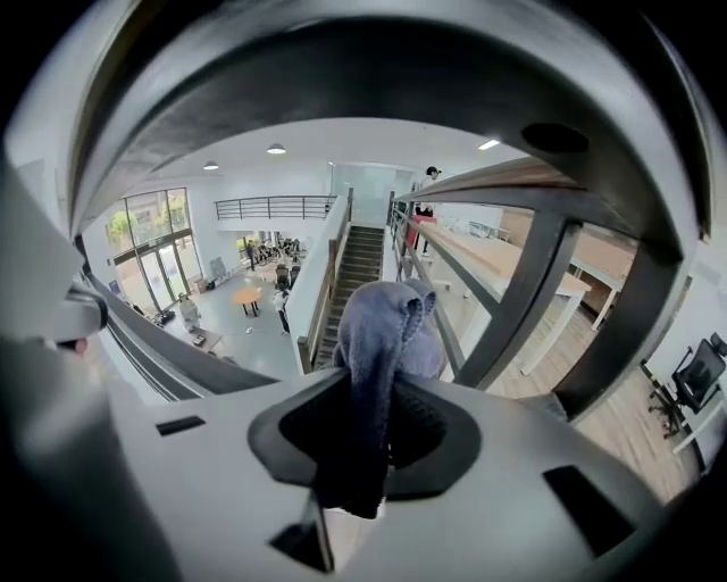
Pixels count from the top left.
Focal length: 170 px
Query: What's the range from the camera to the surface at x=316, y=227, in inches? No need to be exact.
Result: Maybe 241 in.
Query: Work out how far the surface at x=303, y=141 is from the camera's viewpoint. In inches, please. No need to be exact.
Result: Close to 184 in.
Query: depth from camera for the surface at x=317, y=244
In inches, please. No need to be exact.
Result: The camera is 136 in from the surface at x=317, y=244.
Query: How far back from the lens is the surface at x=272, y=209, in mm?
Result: About 5992 mm from the camera.
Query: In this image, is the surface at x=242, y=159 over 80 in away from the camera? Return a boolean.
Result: true
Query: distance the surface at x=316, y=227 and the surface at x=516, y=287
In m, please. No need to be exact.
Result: Estimated: 6.64 m.
